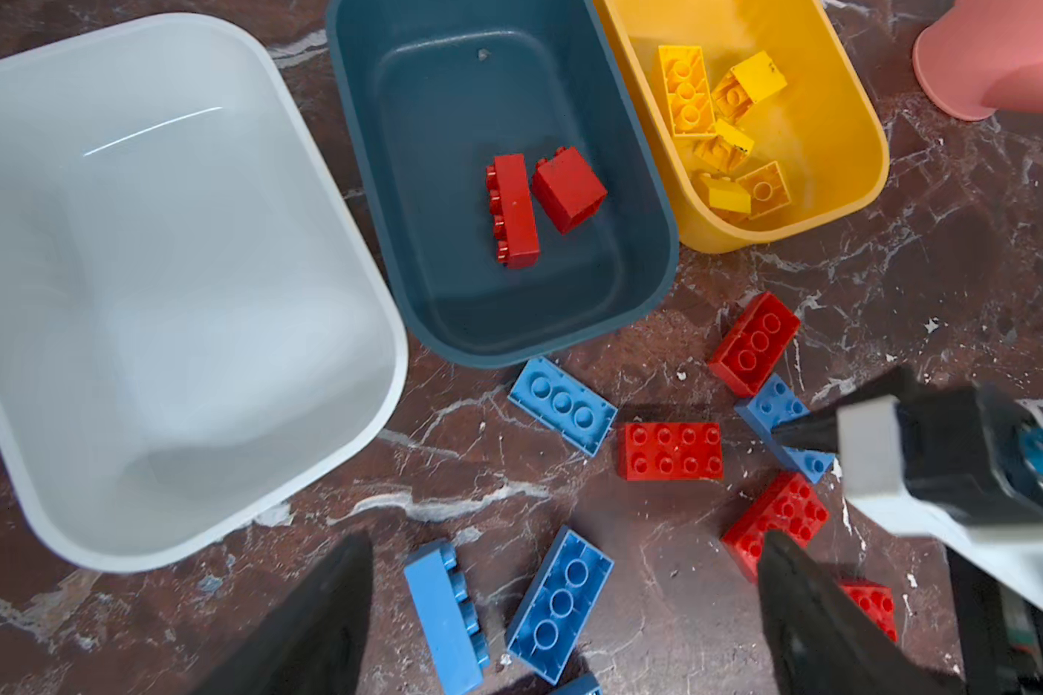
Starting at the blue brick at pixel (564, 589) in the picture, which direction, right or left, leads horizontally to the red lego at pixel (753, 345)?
right
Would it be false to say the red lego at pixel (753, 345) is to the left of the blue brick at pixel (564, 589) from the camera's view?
yes
